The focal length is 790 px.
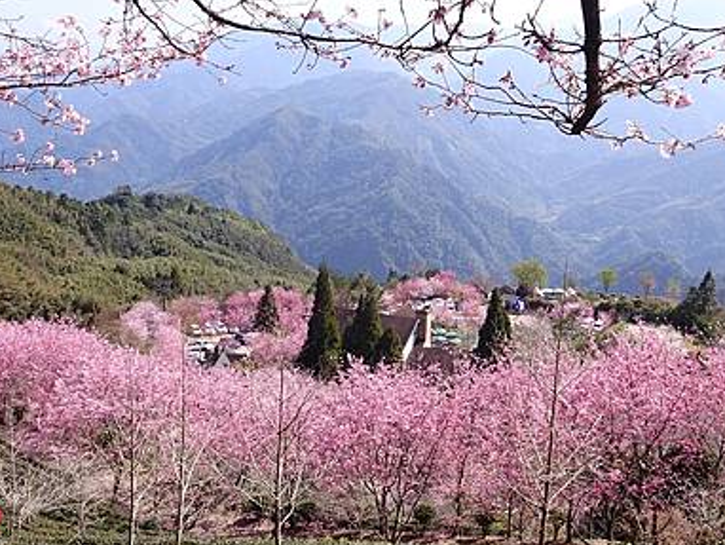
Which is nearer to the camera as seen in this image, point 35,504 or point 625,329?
point 35,504

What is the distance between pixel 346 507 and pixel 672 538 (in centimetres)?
835

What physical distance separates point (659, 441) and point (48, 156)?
14.9 metres

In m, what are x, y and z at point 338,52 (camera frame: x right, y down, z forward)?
(-0.09, -0.82, 2.91)

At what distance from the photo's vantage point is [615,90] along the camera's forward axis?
8.13 ft

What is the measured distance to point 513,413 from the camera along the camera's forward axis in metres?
17.6

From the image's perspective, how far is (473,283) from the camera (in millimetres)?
71709

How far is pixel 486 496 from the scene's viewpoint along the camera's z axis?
61.4ft

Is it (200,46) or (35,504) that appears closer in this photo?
(200,46)

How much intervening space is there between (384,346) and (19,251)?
3707cm

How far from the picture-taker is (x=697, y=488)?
49.6ft

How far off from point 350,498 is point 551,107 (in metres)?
18.4

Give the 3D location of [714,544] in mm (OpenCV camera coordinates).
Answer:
(5547, 4273, 12174)

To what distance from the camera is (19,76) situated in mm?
3717

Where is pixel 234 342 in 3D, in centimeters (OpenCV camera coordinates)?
(-814, 448, 5092)

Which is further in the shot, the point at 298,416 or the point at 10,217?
the point at 10,217

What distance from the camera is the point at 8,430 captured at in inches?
970

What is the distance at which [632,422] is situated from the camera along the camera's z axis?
16370 millimetres

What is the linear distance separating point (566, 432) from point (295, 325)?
34.4 metres

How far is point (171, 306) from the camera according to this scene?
57.3m

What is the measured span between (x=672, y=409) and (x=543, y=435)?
2.73m

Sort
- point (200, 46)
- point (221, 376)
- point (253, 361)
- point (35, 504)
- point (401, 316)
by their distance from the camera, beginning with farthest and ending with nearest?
point (401, 316)
point (253, 361)
point (221, 376)
point (35, 504)
point (200, 46)

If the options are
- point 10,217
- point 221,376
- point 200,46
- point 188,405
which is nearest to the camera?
point 200,46
